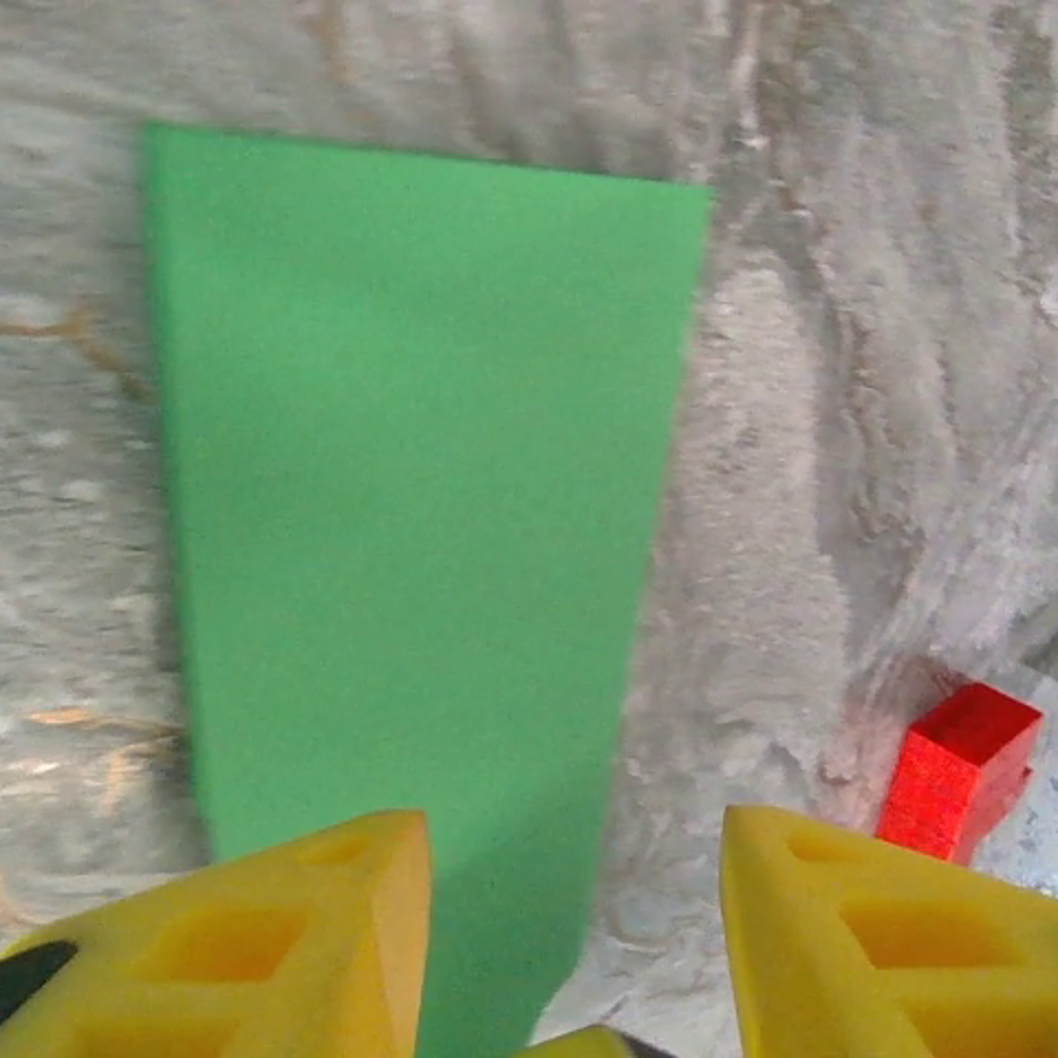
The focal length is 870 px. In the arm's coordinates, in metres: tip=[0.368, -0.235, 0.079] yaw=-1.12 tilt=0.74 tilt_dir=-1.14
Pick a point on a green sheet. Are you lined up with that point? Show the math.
Green sheet: at (424, 353)
Where the gripper would land if lowered vertically: (306, 631)
Gap right in the image ~ 0.024 m
Gap up in the image ~ 0.040 m
Image right, in the arm's axes = (cos(yaw), sin(yaw)) = (cos(-1.12), sin(-1.12)) = (0.436, -0.900)
Image up, in the arm's axes = (-sin(yaw), cos(yaw)) = (0.900, 0.436)
Move = gap right * image right + gap up * image up = 0.024 * (0.436, -0.900) + 0.040 * (0.900, 0.436) = (0.046, -0.004) m
Goal = tip + move = (0.368, -0.235) + (0.046, -0.004) = (0.414, -0.239) m
Distance to move = sqrt(0.046**2 + (-0.004)**2) = 0.046 m
Lined up (within 0.02 m)? 0.046 >= 0.02, so no
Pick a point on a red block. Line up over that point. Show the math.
Red block: at (962, 770)
Where the gripper would land if lowered vertically: (306, 631)
Gap right in the image ~ 0.248 m
Gap up in the image ~ -0.165 m
Image right, in the arm's axes = (cos(yaw), sin(yaw)) = (cos(-1.12), sin(-1.12)) = (0.436, -0.900)
Image up, in the arm's axes = (-sin(yaw), cos(yaw)) = (0.900, 0.436)
Move = gap right * image right + gap up * image up = 0.248 * (0.436, -0.900) + (-0.165) * (0.900, 0.436) = (-0.040, -0.295) m
Goal = tip + move = (0.368, -0.235) + (-0.040, -0.295) = (0.328, -0.530) m
Distance to move = sqrt((-0.040)**2 + (-0.295)**2) = 0.298 m
Lined up before the move (within 0.02 m)? 0.298 >= 0.02, so no
